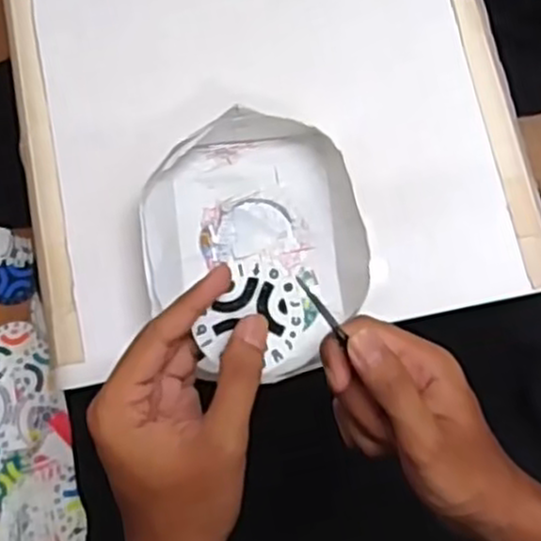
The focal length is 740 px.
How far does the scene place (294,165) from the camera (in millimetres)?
583

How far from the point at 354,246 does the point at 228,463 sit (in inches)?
9.76

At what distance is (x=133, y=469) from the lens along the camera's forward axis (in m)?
0.359

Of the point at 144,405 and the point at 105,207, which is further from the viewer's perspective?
the point at 105,207

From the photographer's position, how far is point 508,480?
0.403 meters

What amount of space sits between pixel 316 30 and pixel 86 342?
311 millimetres

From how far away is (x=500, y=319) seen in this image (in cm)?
67.0

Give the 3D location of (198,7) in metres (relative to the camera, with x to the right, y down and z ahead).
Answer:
(-0.062, -0.222, 0.603)

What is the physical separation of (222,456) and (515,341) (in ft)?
1.283

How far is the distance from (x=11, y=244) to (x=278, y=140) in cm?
32.8

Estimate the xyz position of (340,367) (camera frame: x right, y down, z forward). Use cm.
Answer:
(3.7, 5.0, 40.0)

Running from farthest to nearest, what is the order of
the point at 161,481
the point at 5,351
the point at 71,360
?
the point at 5,351, the point at 71,360, the point at 161,481

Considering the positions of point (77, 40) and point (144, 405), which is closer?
point (144, 405)

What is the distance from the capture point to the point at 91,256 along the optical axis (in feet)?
1.892

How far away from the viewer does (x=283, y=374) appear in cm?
51.0

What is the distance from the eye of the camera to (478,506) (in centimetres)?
39.2

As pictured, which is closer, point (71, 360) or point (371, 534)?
point (71, 360)

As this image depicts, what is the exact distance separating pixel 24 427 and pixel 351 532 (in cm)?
32.3

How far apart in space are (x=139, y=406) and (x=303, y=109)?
0.987 ft

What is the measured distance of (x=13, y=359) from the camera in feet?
2.376

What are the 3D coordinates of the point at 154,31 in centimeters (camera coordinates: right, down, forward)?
(-9.8, -20.1, 60.1)

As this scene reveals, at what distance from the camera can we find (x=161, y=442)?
1.195 ft

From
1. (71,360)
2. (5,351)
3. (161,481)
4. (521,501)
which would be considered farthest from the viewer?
(5,351)
